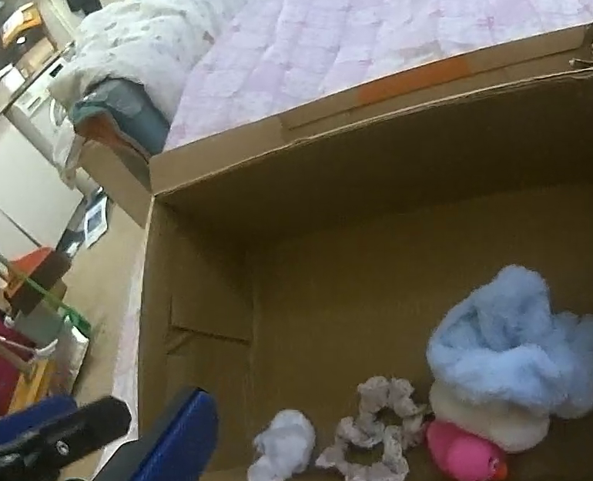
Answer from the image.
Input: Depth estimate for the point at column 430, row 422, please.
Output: That's 24.5 centimeters.
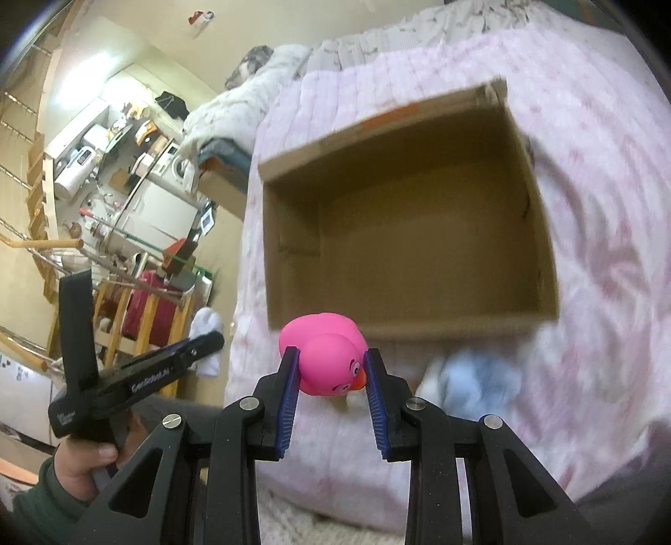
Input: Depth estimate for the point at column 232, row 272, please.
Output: That's 154.7 centimeters.
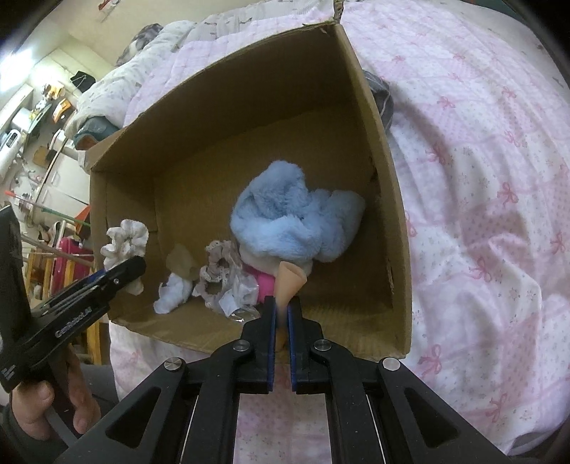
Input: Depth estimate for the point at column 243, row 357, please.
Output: That's 7.4 centimeters.
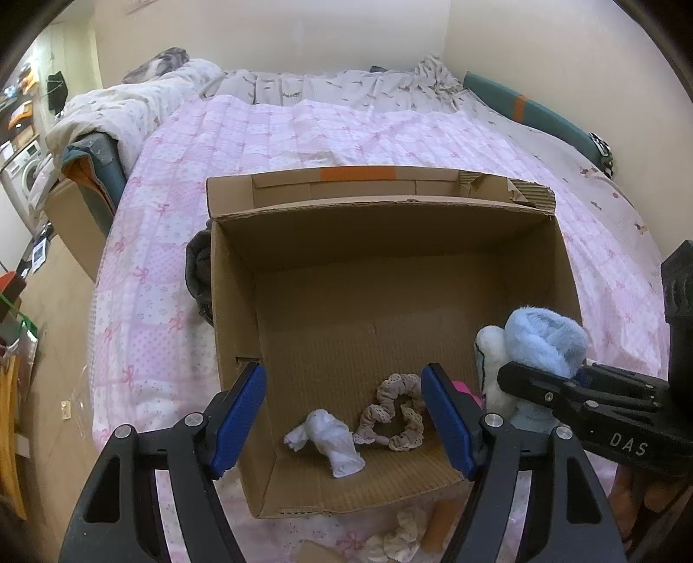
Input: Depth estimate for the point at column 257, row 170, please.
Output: That's 45.3 centimeters.
